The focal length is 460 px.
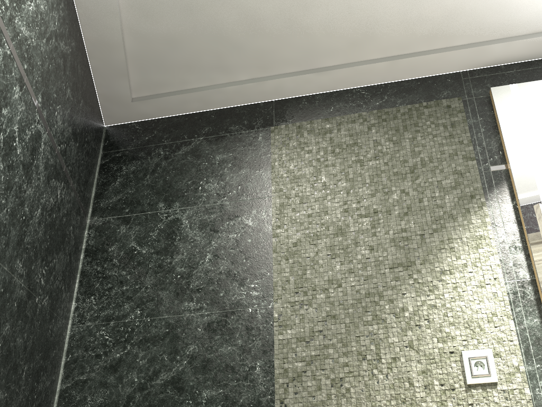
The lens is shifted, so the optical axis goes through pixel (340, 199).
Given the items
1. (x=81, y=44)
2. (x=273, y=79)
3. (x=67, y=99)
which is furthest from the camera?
(x=273, y=79)

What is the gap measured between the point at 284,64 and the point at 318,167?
0.57m

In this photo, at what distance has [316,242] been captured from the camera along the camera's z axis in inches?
88.0

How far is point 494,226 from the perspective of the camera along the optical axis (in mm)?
2134

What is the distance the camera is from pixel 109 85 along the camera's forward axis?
2440 mm

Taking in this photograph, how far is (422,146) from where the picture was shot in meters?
2.36

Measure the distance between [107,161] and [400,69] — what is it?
174cm

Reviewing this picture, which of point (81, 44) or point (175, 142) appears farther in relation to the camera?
point (175, 142)

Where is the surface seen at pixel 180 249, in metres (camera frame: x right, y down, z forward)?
(-0.81, 0.25, 2.34)

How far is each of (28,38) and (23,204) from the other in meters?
0.54

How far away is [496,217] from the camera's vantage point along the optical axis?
2.15m

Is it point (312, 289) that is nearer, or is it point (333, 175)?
point (312, 289)

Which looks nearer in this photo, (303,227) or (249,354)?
(249,354)

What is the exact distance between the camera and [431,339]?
1972 millimetres

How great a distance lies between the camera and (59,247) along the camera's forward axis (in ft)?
6.57

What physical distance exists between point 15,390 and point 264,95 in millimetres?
1744

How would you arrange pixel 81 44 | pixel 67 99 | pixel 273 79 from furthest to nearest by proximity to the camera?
pixel 273 79 > pixel 81 44 > pixel 67 99

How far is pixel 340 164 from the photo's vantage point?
2.39 metres

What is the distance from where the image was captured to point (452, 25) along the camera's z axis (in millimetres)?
2255

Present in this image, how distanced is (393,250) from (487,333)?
1.77 feet

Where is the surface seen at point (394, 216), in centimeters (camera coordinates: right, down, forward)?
(26, 8, 223)

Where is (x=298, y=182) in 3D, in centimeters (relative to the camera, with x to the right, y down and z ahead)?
(-22, -9, 239)

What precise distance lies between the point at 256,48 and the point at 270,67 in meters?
0.15
